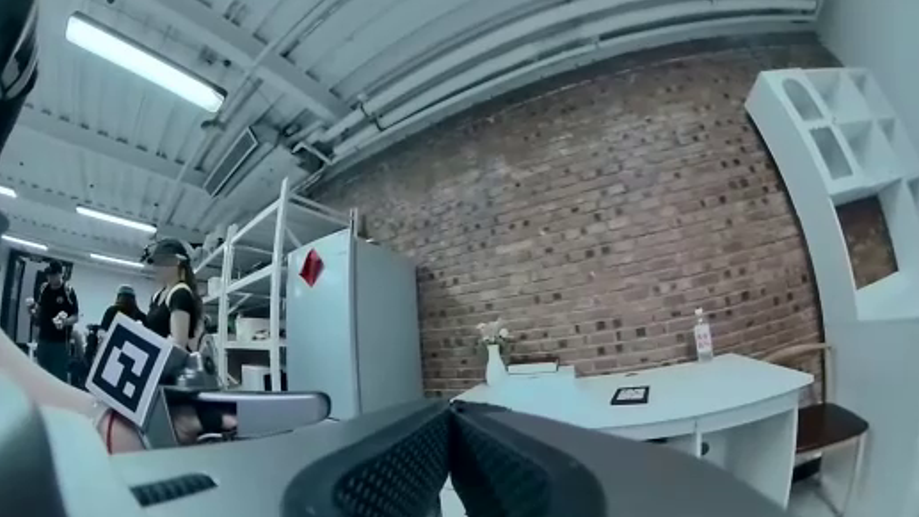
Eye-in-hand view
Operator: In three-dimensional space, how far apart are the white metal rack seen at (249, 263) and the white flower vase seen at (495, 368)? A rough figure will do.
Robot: approximately 240cm
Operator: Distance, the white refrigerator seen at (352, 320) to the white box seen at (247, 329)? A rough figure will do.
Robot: approximately 97cm
